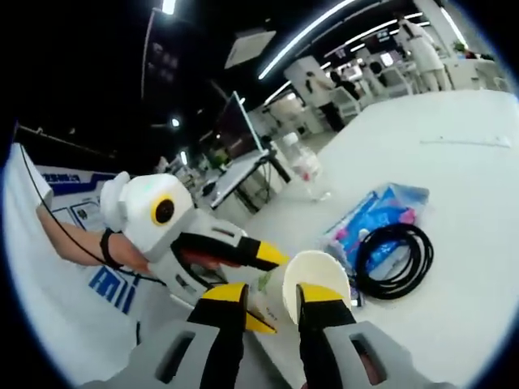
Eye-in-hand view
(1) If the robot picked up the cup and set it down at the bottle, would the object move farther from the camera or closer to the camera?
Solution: Farther
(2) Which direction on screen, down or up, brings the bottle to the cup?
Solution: Down
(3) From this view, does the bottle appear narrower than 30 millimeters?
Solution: No
